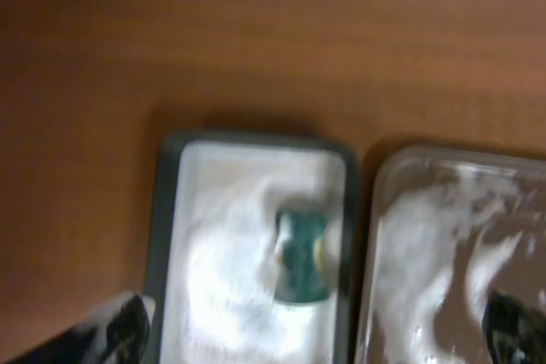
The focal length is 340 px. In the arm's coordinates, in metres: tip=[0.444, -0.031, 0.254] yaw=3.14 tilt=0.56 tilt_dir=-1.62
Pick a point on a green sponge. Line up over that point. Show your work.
Green sponge: pixel (301, 256)
Where the gripper would land: (307, 251)
Error right in the picture: about -0.005 m
Error up in the picture: about -0.004 m
Picture right, in the arm's axes = (cos(yaw), sin(yaw)) = (cos(3.14), sin(3.14)) = (-1.000, 0.002)
Picture up, in the arm's axes = (-sin(yaw), cos(yaw)) = (-0.002, -1.000)
Move = error right * picture right + error up * picture up = -0.005 * (-1.000, 0.002) + (-0.004) * (-0.002, -1.000) = (0.005, 0.004) m
Goal = tip + move = (0.444, -0.031) + (0.005, 0.004) = (0.449, -0.027) m
Length of the move = sqrt(0.005^2 + 0.004^2) = 0.006 m
Lined up already (within 0.02 m)? 0.006 < 0.02, so yes
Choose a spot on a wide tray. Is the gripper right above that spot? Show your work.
Wide tray: pixel (375, 265)
Where the gripper would land: (307, 251)
Error right in the picture: about 0.070 m
Error up in the picture: about -0.015 m
Picture right, in the arm's axes = (cos(yaw), sin(yaw)) = (cos(3.14), sin(3.14)) = (-1.000, 0.002)
Picture up, in the arm's axes = (-sin(yaw), cos(yaw)) = (-0.002, -1.000)
Move = error right * picture right + error up * picture up = 0.070 * (-1.000, 0.002) + (-0.015) * (-0.002, -1.000) = (-0.070, 0.015) m
Goal = tip + move = (0.444, -0.031) + (-0.070, 0.015) = (0.374, -0.016) m
Length of the move = sqrt((-0.070)^2 + 0.015^2) = 0.072 m
Lined up (within 0.02 m)? 0.072 >= 0.02, so no
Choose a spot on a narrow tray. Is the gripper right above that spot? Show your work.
Narrow tray: pixel (161, 265)
Where the gripper would land: (307, 251)
Error right in the picture: about -0.144 m
Error up in the picture: about -0.016 m
Picture right, in the arm's axes = (cos(yaw), sin(yaw)) = (cos(3.14), sin(3.14)) = (-1.000, 0.002)
Picture up, in the arm's axes = (-sin(yaw), cos(yaw)) = (-0.002, -1.000)
Move = error right * picture right + error up * picture up = -0.144 * (-1.000, 0.002) + (-0.016) * (-0.002, -1.000) = (0.144, 0.016) m
Goal = tip + move = (0.444, -0.031) + (0.144, 0.016) = (0.588, -0.015) m
Length of the move = sqrt(0.144^2 + 0.016^2) = 0.145 m
Lined up (within 0.02 m)? 0.145 >= 0.02, so no
